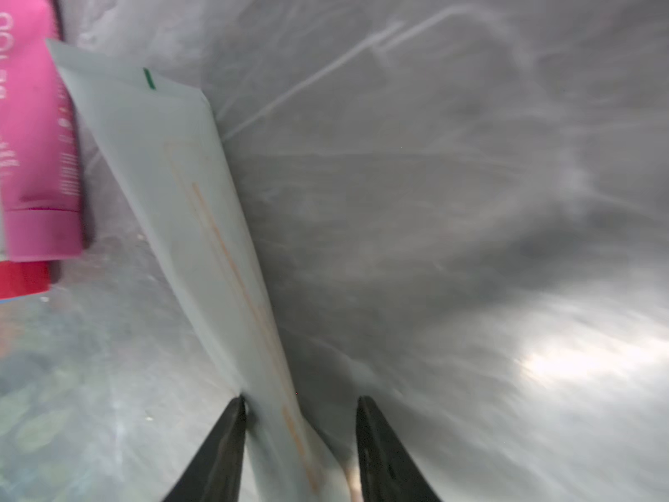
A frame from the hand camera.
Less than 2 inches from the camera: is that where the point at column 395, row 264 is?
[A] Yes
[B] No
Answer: [B]
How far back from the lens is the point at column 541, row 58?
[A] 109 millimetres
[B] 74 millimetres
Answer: [B]
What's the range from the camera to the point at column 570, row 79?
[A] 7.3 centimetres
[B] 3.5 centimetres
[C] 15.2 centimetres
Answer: [A]
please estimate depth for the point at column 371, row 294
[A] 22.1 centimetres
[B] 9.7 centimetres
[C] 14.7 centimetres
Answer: [B]
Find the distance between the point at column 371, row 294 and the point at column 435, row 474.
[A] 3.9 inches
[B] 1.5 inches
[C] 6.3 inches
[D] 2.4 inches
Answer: [D]
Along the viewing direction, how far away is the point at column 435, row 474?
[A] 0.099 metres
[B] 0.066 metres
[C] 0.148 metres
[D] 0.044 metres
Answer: [A]
